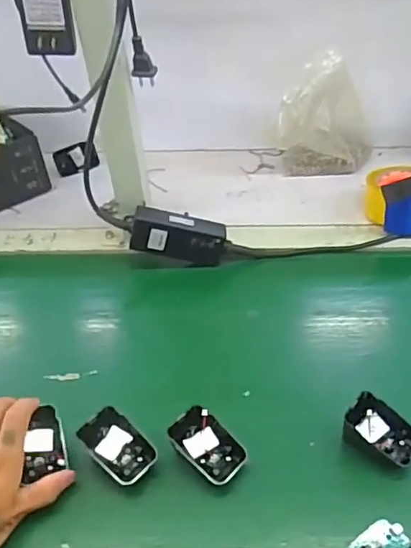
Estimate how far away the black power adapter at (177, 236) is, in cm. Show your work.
Endpoints: (131, 227), (225, 251)
Physical size ≈ 12.0 cm
Apparent size = sqrt((225 - 131)^2 + (251 - 227)^2) = 97 px
Focal length ≈ 530 px
Depth = focal length * physical size / apparent size = 530 * 12.0 / 97 = 65.6 cm
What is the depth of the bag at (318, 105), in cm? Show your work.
Endpoints: (331, 50), (331, 175)
Physical size ≈ 18.9 cm
Apparent size = 175 - 50 = 125 px
Depth = focal length * physical size / apparent size = 530 * 18.9 / 125 = 80.1 cm
